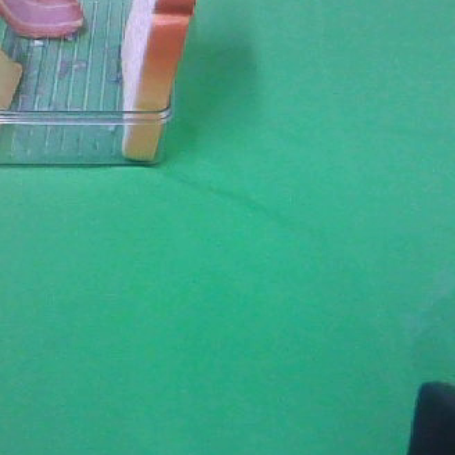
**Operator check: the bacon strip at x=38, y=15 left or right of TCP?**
Left.

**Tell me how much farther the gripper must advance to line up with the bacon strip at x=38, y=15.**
433 mm.

